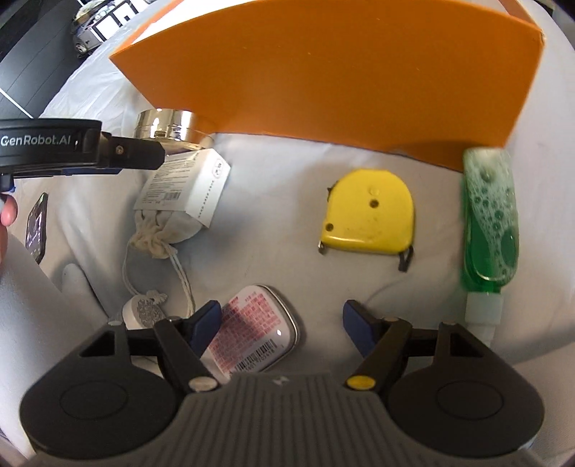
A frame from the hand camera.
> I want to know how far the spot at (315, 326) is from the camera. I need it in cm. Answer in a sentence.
The range from the camera to the spot at (315, 326) is 14.9 cm.
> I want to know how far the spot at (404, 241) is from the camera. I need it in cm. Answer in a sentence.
The range from the camera to the spot at (404, 241) is 13.5 cm.
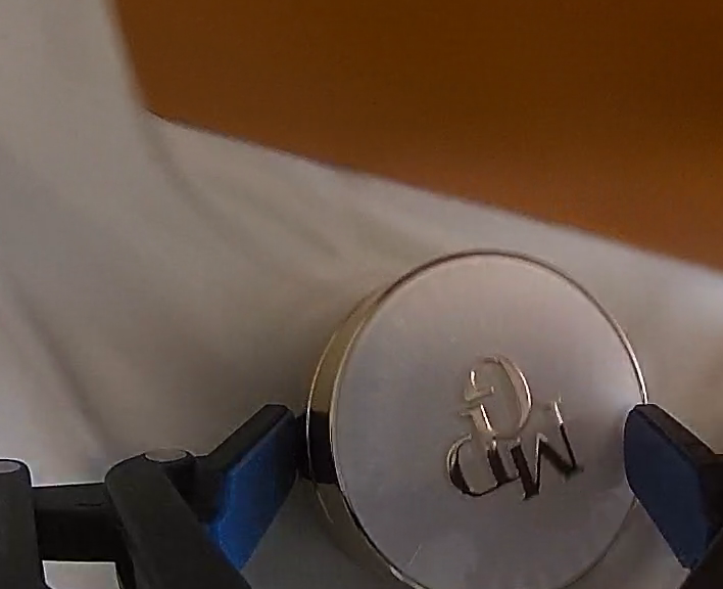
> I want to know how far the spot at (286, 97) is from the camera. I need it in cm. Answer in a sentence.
The range from the camera to the spot at (286, 97) is 16.1 cm.
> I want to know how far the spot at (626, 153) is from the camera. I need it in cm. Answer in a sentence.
The range from the camera to the spot at (626, 153) is 15.0 cm.
